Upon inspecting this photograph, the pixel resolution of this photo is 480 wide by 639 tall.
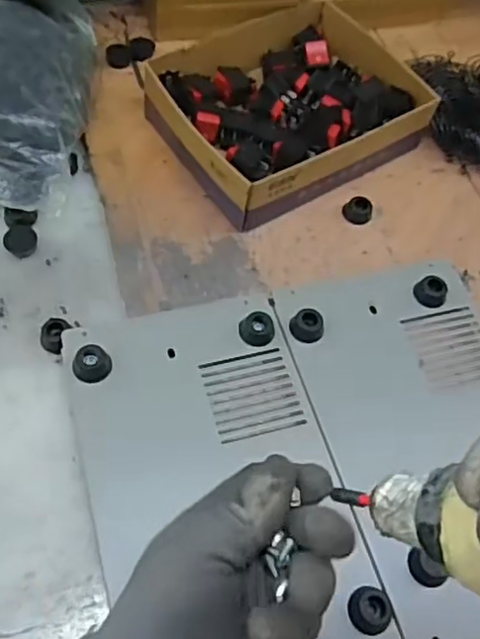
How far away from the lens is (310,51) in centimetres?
59.8

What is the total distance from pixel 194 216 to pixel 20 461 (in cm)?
23.5

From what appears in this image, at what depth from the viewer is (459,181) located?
23.30 inches

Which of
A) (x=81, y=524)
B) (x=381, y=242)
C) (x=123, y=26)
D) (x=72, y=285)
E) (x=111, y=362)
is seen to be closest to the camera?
(x=81, y=524)

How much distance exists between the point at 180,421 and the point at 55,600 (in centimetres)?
12.7

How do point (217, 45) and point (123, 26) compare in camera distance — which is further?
point (123, 26)

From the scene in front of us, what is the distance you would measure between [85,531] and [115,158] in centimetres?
30.9

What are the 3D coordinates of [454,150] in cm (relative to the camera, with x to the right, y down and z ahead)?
(19.3, -15.2, 59.7)

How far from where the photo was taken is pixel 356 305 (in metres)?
0.50

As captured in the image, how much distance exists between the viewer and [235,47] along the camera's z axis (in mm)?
592

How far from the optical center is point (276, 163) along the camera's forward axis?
0.53 meters

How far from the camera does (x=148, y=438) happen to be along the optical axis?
0.43 m

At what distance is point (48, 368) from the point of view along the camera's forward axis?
45.7 centimetres

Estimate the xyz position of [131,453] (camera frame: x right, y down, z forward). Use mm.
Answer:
(-70, 86, 427)

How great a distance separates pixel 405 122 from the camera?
1.832 feet

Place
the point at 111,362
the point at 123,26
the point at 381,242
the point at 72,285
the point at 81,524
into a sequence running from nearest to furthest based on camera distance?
the point at 81,524
the point at 111,362
the point at 72,285
the point at 381,242
the point at 123,26

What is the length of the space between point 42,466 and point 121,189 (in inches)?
9.29

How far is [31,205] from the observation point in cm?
50.3

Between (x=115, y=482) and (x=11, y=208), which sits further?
(x=11, y=208)

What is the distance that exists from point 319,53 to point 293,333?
28.2 cm

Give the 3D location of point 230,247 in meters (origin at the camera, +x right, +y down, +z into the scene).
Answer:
(-0.008, -0.058, 0.529)

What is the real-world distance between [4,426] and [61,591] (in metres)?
0.11

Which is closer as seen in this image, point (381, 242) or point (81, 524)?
point (81, 524)
